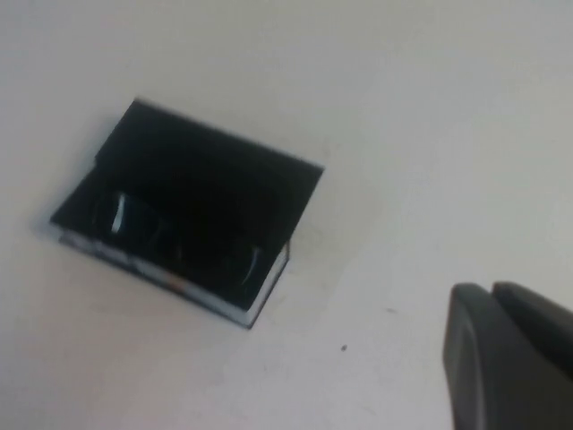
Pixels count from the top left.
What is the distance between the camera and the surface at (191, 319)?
41.2 centimeters
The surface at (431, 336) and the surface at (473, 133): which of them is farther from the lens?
The surface at (473, 133)
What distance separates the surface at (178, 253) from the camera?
39.6 centimeters
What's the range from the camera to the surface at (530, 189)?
47.2 centimeters
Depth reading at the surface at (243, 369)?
38.9 centimeters
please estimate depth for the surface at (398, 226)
45.4 centimeters
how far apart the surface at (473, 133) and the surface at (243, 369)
30.4 centimeters
